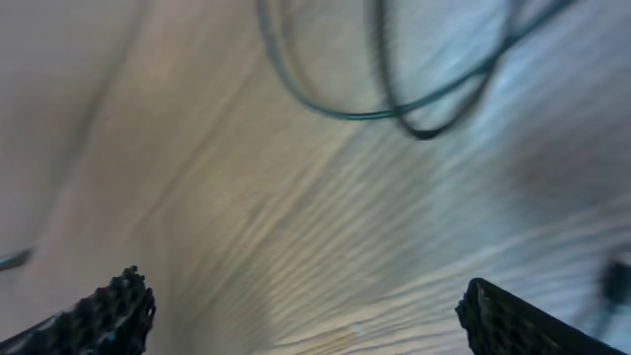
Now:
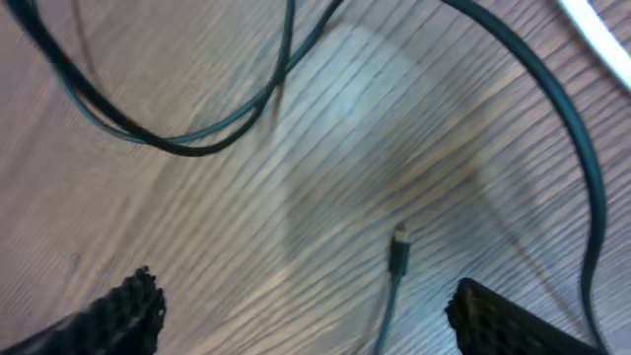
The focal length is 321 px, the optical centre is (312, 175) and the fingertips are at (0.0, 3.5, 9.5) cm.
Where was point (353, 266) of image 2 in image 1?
[547, 278]
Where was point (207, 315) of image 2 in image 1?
[365, 288]
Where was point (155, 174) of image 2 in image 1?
[335, 147]
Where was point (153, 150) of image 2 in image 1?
[338, 125]
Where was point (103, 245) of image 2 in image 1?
[278, 204]
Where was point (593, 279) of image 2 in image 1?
out of view
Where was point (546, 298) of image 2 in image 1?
out of view
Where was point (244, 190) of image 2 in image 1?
[429, 174]
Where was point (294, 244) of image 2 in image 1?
[477, 239]
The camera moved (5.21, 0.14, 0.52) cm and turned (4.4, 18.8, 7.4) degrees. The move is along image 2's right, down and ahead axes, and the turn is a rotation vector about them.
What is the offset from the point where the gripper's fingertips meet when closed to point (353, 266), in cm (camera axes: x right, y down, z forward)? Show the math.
Match in image 1: (547, 278)
Lens distortion: small
With the camera's turn undone = (547, 278) rotated by (-4.4, -18.8, -7.4) degrees = (426, 266)
Parallax in x = 426 - 353 = 73 px
Pixels from centre = 426 - 312 = 114 px
Depth = (focal length * move right - pixels from centre * move ahead) / parallax = (321 * 5.21 - 114 * 0.52) / 73 = (1672.41 - 59.28) / 73 = 1613.13 / 73 = 22.1 cm
Right of the camera = (x - centre x) * depth / focal length = (353 - 312) * 22.1 / 321 = 2.8 cm
Down from the camera = (y - centre y) * depth / focal length = (266 - 175) * 22.1 / 321 = 6.3 cm
From the fingertips = (right, down, depth) - fingertips = (2.8, 6.3, 22.1) - (0.0, 3.5, 9.5) = (2.8, 2.8, 12.6) cm
If I closed now, would that point be between the fingertips? no
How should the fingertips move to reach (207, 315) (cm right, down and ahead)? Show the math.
Match in image 1: (365, 288)
Lens distortion: small
With the camera's turn undone = (365, 288) rotated by (-4.4, -18.8, -7.4) degrees = (275, 315)
Parallax in x = 275 - 207 = 68 px
Pixels from centre = 275 - 312 = -37 px
Depth = (focal length * move right - pixels from centre * move ahead) / parallax = (321 * 5.21 - (-37) * 0.52) / 68 = (1672.41 - (-19.24)) / 68 = 1691.65 / 68 = 24.9 cm
Right of the camera = (x - centre x) * depth / focal length = (207 - 312) * 24.9 / 321 = -8.1 cm
Down from the camera = (y - centre y) * depth / focal length = (315 - 175) * 24.9 / 321 = 10.9 cm
From the fingertips = (right, down, depth) - fingertips = (-8.1, 10.9, 24.9) - (0.0, 3.5, 9.5) = (-8.1, 7.4, 15.4) cm
If I closed now, would that point be between the fingertips? no
